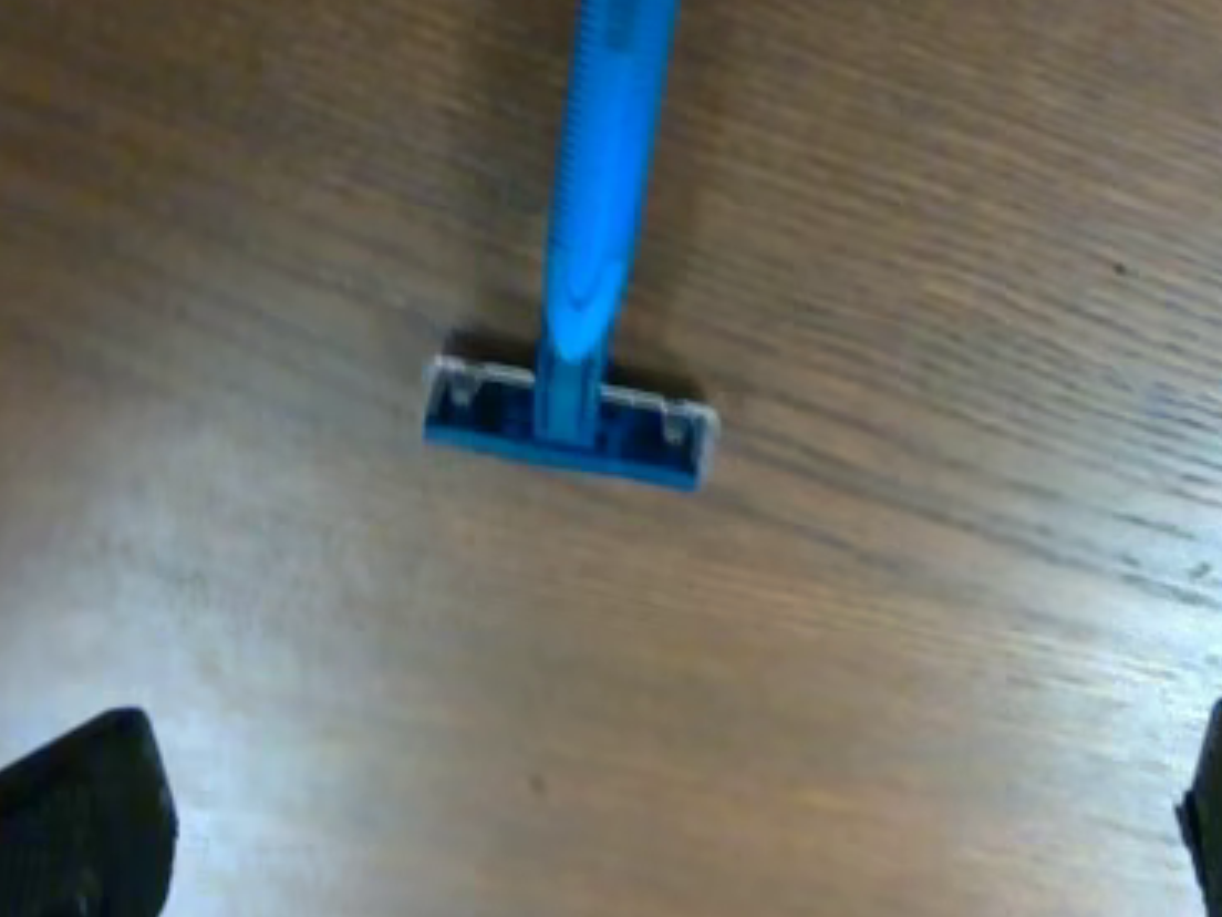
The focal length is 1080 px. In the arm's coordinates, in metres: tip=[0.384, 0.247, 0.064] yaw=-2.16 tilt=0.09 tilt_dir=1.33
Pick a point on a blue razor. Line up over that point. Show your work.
Blue razor: pixel (549, 416)
Where the gripper would land: (724, 380)
Offset right in the image ≈ -0.024 m
Offset up in the image ≈ 0.000 m
Image right, in the arm's axes = (cos(yaw), sin(yaw)) = (cos(-2.16), sin(-2.16)) = (-0.556, -0.831)
Image up, in the arm's axes = (-sin(yaw), cos(yaw)) = (0.831, -0.556)
Move = offset right * image right + offset up * image up = -0.024 * (-0.556, -0.831) + 0.000 * (0.831, -0.556) = (0.013, 0.020) m
Target = tip + move = (0.384, 0.247) + (0.013, 0.020) = (0.397, 0.267) m
Length of the move = sqrt(0.013^2 + 0.020^2) = 0.024 m
Lined up to begin with (within 0.02 m)? 0.024 >= 0.02, so no
